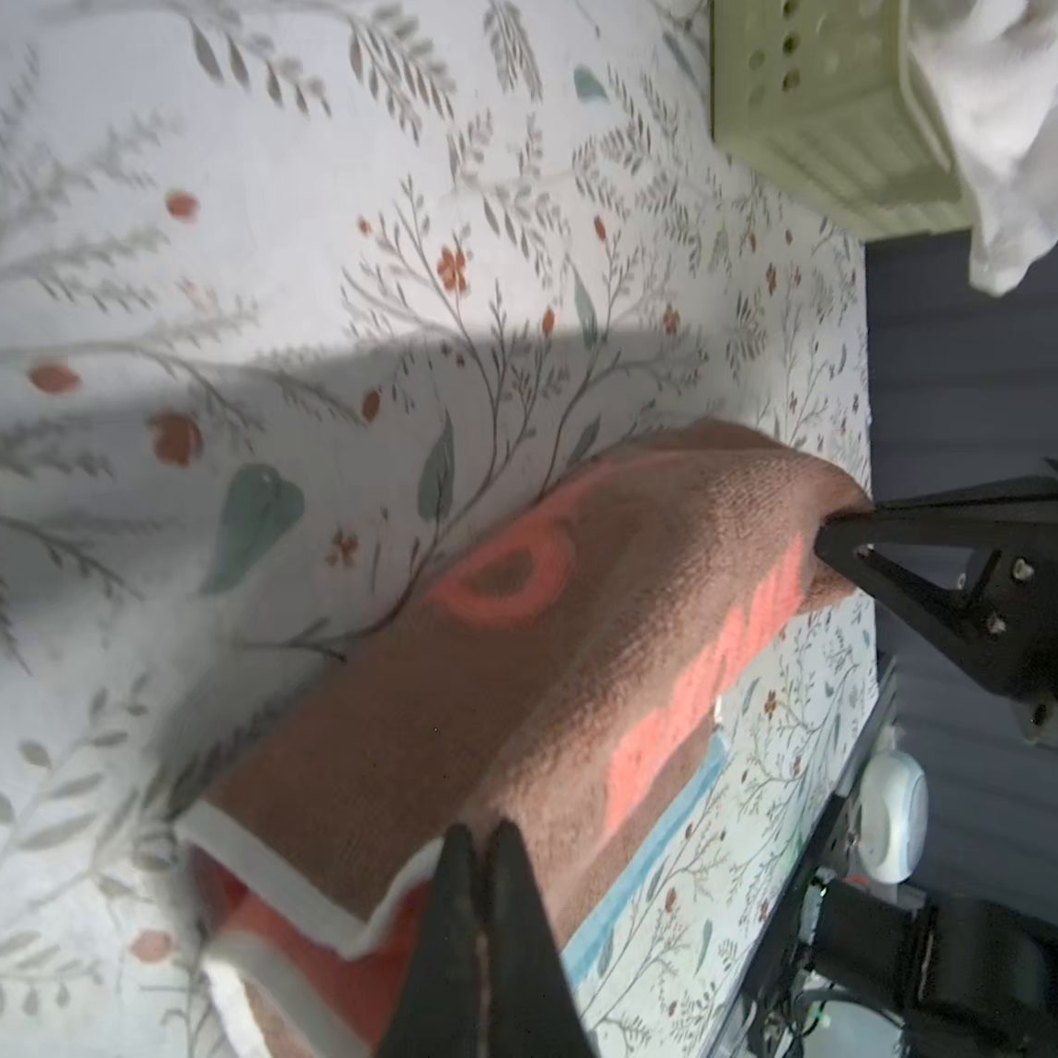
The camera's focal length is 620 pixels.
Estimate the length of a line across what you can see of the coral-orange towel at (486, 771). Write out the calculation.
Real size ≈ 25.1 cm
Edge pixels: (221, 1012), (828, 462)
Size in pixels = √((828 - 221)² + (1012 - 462)²) = 819 px
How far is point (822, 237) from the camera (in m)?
0.431
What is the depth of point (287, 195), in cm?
15.1
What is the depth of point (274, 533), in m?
0.153
